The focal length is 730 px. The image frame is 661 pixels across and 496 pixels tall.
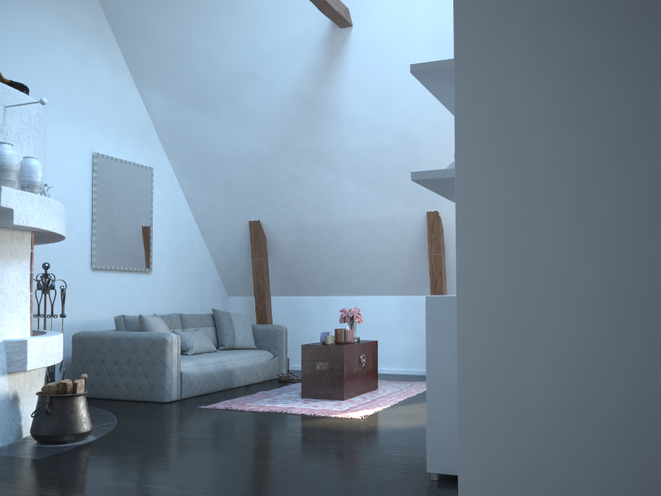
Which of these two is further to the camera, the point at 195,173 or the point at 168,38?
the point at 195,173

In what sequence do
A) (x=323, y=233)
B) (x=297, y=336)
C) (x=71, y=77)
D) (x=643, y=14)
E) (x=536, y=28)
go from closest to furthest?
(x=643, y=14), (x=536, y=28), (x=71, y=77), (x=323, y=233), (x=297, y=336)

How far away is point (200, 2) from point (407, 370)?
4.75 metres

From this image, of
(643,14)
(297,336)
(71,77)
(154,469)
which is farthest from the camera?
(297,336)

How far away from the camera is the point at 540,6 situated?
1380 mm

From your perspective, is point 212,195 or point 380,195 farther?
point 212,195

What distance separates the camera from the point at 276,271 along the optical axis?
9259 mm

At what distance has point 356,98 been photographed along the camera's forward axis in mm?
7412

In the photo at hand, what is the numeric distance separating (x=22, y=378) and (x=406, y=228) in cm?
463

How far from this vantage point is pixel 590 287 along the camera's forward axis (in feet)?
4.04

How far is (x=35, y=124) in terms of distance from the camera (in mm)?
5128

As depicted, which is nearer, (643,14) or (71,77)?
(643,14)

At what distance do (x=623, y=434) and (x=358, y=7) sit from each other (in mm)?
6224

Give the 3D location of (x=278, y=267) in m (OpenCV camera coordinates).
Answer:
(-0.65, 0.24, 9.20)

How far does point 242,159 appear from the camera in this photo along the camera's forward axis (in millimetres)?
8325

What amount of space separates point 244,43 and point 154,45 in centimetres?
105

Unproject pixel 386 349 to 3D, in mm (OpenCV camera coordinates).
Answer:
(684, 1244, 8903)

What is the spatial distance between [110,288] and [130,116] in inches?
75.9

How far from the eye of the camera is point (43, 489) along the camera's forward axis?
3442 mm

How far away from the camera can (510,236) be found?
1446mm

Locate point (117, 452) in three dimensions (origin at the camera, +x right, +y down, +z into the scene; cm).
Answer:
(-126, 121, 426)

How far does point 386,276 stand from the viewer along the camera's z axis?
28.7 ft

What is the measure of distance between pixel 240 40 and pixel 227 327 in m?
3.09
